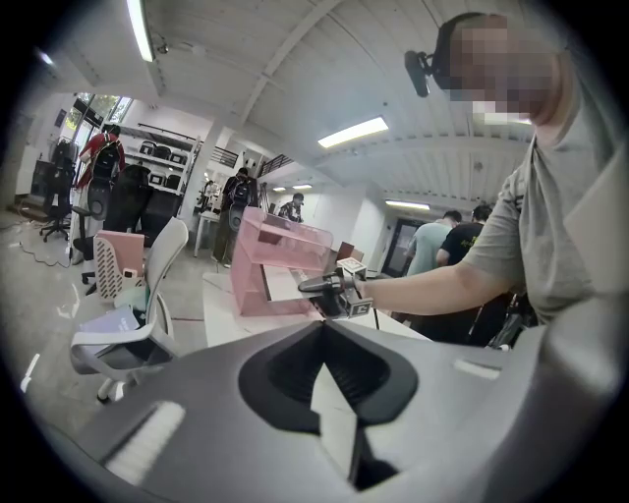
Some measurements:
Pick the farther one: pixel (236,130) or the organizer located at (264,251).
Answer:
Pixel (236,130) is further.
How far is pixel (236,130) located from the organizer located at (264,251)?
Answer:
Roughly 356.2 centimetres.
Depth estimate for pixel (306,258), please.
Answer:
The camera is 42.3 centimetres from pixel (306,258).
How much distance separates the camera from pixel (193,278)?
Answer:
Looks like 156.4 centimetres.
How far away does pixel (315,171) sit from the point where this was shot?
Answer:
That's 365.4 centimetres.
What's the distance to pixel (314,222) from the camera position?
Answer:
The depth is 488.7 centimetres.
